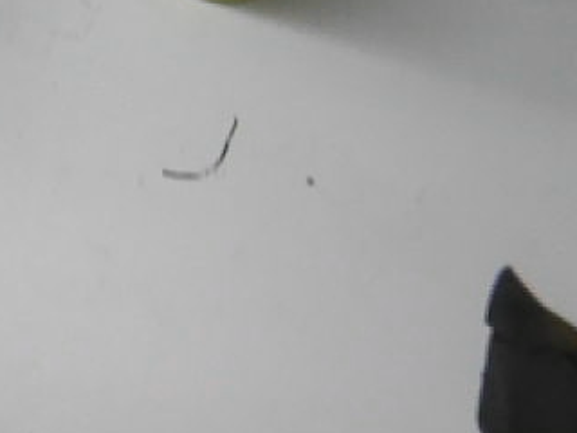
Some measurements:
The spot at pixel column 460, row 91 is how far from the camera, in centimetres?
36.8cm
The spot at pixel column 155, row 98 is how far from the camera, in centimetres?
34.5cm
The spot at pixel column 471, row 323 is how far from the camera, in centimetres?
34.1cm
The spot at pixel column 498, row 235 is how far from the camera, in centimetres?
35.3cm
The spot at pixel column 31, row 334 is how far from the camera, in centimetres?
31.2cm
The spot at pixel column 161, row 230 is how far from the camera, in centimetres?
33.0cm
